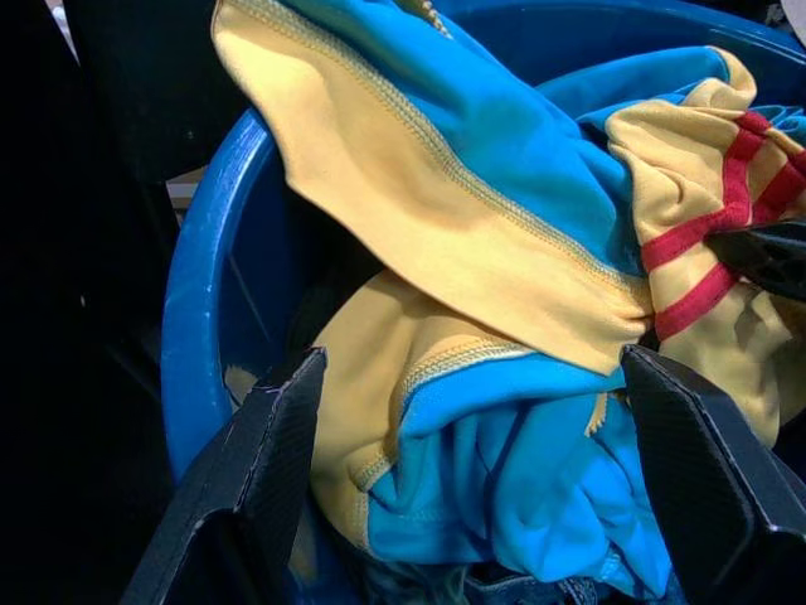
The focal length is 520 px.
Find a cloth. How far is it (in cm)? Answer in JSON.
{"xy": [476, 431], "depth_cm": 18.0}
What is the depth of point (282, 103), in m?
0.15
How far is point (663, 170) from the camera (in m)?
0.20
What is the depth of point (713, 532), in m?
0.07
